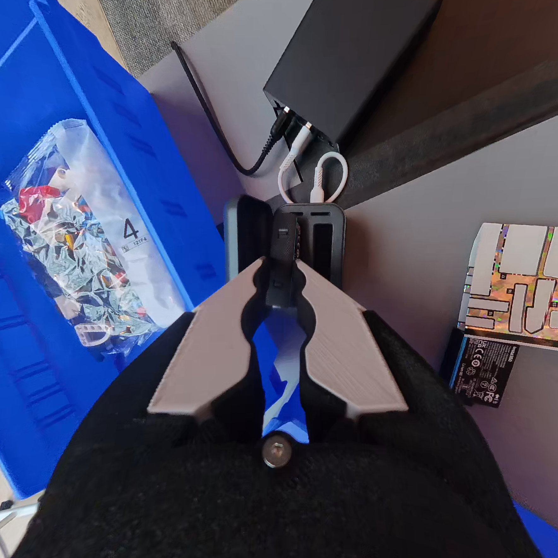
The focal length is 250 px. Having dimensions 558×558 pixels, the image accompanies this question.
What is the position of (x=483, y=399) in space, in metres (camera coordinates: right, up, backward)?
(0.152, -0.089, -0.181)

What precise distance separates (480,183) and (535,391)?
159 mm

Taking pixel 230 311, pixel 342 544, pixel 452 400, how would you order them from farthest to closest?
pixel 230 311 → pixel 452 400 → pixel 342 544

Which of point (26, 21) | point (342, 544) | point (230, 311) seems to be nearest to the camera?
point (342, 544)

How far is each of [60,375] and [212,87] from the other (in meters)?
0.296

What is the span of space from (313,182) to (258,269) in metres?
0.118

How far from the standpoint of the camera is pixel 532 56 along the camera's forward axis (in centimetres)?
16.2

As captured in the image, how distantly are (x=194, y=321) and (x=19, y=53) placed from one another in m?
0.230

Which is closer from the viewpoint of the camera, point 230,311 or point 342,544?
point 342,544

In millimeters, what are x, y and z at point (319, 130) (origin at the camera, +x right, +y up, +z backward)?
(29, 104, -181)

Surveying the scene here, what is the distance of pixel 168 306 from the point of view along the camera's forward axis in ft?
0.729

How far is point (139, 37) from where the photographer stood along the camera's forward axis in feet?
3.190

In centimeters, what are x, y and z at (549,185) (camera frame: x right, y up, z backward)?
(18.1, 6.3, -16.6)

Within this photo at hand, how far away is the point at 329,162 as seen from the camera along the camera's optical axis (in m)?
0.204

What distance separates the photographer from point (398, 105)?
186mm

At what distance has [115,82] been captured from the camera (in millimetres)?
180

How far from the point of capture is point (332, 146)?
0.194 m

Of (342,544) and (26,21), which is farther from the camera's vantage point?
(26,21)

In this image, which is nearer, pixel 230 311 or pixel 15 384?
pixel 230 311

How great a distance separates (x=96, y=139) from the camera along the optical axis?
0.227 metres

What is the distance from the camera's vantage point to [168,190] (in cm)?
17.9

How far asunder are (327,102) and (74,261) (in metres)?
0.242

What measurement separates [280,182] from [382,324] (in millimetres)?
152
